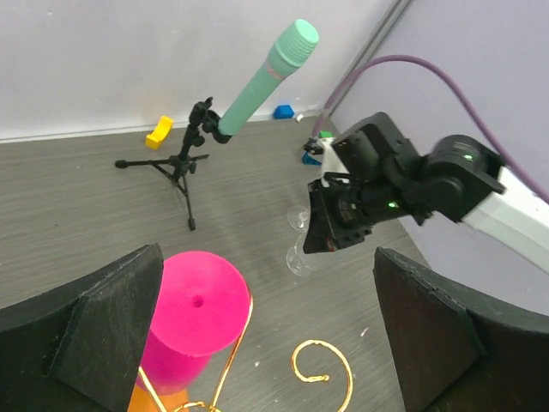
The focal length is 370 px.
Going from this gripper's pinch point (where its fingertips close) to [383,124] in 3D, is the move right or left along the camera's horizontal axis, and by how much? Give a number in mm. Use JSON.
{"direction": "right", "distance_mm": 121}

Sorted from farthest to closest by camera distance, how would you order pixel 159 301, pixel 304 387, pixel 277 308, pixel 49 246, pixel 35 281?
pixel 277 308 → pixel 304 387 → pixel 49 246 → pixel 35 281 → pixel 159 301

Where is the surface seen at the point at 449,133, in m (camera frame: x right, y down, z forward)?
(0.393, -0.163, 0.832)

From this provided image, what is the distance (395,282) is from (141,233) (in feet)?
1.942

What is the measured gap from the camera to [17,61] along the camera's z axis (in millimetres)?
554

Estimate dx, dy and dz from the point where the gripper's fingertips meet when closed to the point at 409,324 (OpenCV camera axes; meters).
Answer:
(0.044, 0.017, -0.039)

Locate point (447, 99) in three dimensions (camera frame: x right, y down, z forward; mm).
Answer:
(384, -237, 820)

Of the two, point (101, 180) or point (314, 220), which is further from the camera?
point (101, 180)

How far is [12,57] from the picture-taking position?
0.545m

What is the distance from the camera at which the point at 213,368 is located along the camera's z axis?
1.865 ft

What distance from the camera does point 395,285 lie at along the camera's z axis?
0.123 metres

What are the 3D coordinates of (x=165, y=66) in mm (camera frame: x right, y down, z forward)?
(-205, -263, 696)

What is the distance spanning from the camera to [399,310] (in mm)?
118

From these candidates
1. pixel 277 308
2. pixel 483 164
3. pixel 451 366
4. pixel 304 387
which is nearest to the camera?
pixel 451 366

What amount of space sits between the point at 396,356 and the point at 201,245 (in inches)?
23.07

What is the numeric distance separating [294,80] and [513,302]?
71.0 centimetres

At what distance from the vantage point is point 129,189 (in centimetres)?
68.7

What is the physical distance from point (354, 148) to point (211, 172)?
442 millimetres

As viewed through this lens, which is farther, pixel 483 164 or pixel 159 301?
pixel 483 164

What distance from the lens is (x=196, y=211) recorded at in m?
0.718

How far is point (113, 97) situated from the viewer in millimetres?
696

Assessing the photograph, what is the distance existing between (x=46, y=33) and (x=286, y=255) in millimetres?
544

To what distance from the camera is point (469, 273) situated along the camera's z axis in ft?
2.794

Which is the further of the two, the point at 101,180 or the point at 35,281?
the point at 101,180

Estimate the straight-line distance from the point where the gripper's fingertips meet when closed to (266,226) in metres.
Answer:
0.618

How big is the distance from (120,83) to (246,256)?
39.5 cm

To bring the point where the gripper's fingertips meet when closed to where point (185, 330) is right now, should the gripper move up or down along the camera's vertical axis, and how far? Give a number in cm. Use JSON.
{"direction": "down", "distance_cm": 6.4}
